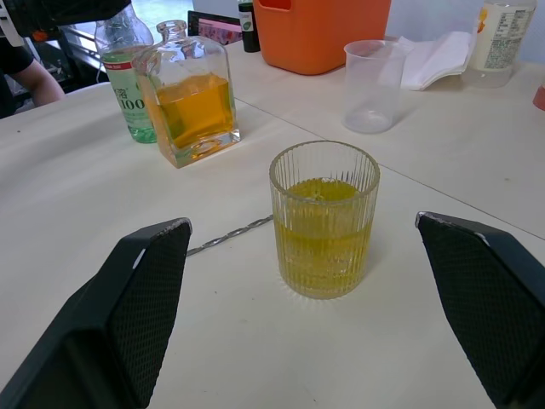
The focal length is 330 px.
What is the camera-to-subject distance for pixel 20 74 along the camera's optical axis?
0.954 m

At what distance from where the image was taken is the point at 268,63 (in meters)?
0.628

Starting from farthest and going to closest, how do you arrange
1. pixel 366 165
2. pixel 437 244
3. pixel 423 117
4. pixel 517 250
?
pixel 423 117 → pixel 366 165 → pixel 437 244 → pixel 517 250

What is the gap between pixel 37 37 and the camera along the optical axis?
329 mm

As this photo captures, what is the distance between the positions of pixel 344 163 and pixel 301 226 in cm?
5.9

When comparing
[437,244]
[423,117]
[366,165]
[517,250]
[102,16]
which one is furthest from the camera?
[423,117]

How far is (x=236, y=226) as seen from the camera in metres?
0.311

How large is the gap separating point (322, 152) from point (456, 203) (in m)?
0.163

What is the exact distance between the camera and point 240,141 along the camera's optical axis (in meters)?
0.431

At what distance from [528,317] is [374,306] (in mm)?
191

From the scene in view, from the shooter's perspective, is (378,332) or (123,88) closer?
(378,332)

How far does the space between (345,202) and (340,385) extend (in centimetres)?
11.2

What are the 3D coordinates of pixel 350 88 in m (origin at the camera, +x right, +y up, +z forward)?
(0.095, 0.138, 0.406)

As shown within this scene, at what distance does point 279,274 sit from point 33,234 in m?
0.242

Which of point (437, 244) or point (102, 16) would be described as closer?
point (437, 244)

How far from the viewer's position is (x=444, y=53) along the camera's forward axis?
1.700 ft

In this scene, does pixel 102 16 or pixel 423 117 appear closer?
pixel 102 16

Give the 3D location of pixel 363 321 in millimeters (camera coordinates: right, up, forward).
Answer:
(63, -84, 233)

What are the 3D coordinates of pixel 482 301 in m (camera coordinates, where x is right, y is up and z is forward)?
(0.046, -0.022, 0.073)

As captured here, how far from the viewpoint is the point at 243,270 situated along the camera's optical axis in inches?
10.75

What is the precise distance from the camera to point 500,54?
1.528 ft

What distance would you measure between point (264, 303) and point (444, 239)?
183 millimetres

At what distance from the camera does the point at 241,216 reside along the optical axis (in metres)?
0.320
